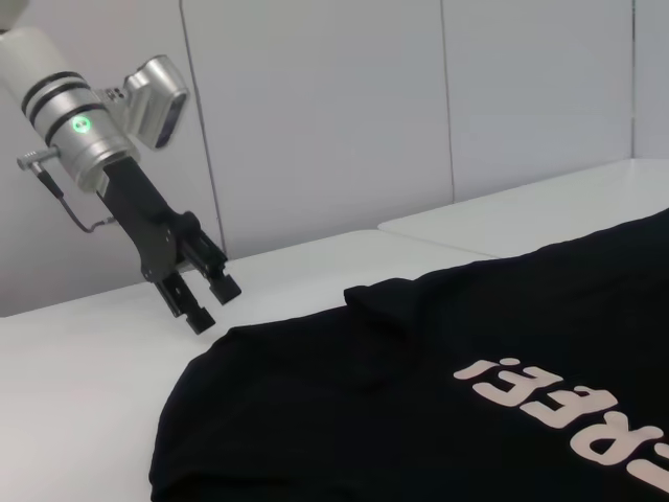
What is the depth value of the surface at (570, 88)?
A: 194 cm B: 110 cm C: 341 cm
B
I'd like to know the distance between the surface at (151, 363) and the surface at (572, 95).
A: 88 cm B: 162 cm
A
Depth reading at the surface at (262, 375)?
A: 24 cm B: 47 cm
B
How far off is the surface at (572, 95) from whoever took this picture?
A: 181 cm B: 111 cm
B
